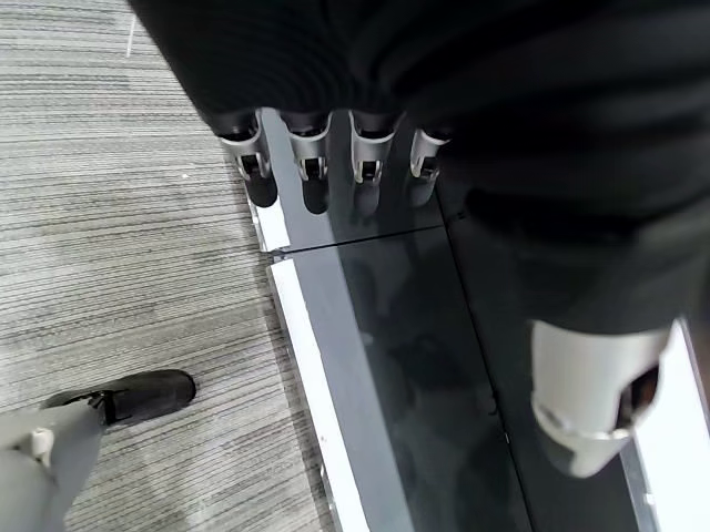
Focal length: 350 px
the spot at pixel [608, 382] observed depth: 0.054 meters.
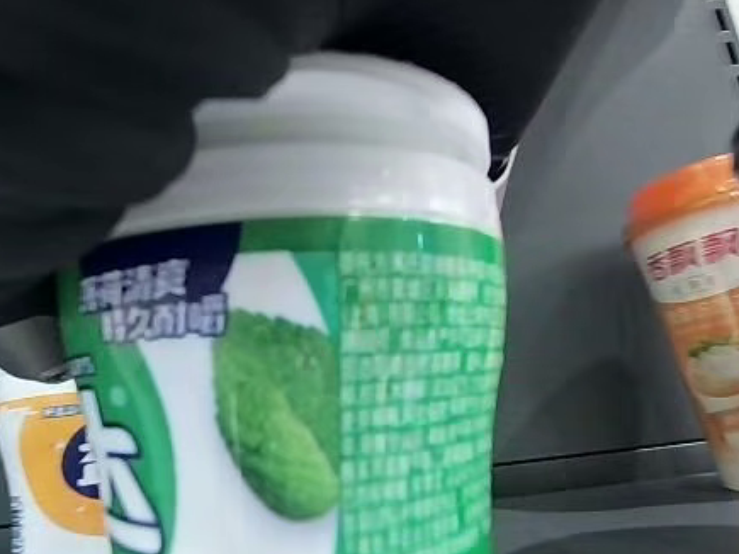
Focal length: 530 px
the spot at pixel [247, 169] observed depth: 0.066 meters.
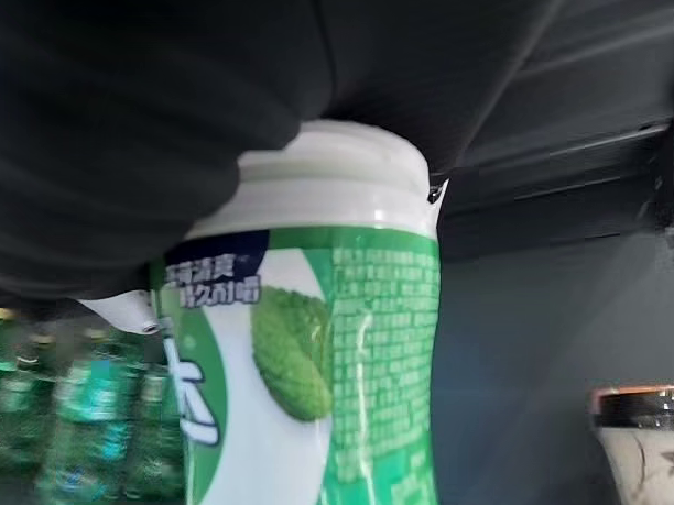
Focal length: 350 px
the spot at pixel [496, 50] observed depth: 0.065 meters.
